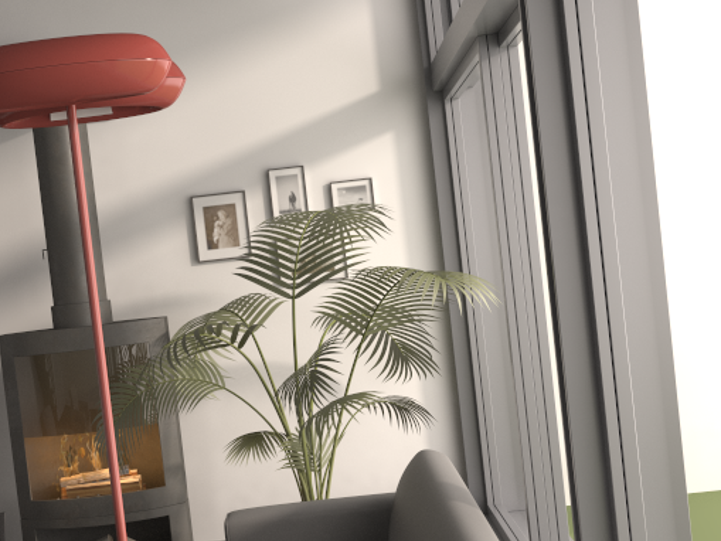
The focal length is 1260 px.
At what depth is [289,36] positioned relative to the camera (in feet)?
21.7

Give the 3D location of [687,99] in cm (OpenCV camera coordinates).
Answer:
(168, -88, 665)

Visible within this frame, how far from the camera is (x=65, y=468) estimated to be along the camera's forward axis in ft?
20.4

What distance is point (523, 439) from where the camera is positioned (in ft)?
16.3

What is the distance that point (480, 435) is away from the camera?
6486mm

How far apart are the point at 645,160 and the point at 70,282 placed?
336 centimetres

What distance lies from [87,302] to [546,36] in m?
3.25

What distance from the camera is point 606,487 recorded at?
3.36 meters

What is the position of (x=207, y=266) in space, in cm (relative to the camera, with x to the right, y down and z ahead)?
(-81, -2, 660)

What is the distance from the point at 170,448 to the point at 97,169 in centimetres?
159

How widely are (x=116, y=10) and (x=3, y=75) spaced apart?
491 centimetres

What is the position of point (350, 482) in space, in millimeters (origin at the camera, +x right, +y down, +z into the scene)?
(-54, 1123, 6624)

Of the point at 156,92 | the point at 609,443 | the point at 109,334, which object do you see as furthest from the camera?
the point at 109,334

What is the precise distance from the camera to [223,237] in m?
6.58

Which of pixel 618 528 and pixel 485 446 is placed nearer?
pixel 618 528

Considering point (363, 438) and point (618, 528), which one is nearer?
point (618, 528)

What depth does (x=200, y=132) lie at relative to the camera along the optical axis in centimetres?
659

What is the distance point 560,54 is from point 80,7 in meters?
3.88

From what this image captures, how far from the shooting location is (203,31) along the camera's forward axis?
21.6 ft

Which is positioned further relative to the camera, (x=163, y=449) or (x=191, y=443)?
(x=191, y=443)

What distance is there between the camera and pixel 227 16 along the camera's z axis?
6593 mm

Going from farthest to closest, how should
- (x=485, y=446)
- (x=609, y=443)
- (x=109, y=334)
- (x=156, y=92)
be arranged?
(x=485, y=446), (x=109, y=334), (x=609, y=443), (x=156, y=92)

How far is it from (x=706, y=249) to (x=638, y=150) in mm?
3480
